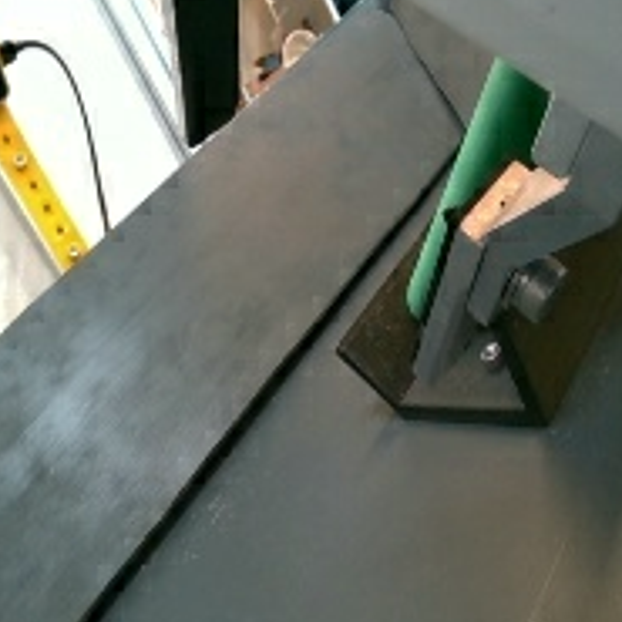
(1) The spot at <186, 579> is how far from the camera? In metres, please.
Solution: Looking through the camera, the spot at <186, 579> is about 0.291 m away.
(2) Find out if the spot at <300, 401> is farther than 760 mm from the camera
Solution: No
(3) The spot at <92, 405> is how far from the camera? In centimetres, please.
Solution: The spot at <92, 405> sits 38.6 cm from the camera.
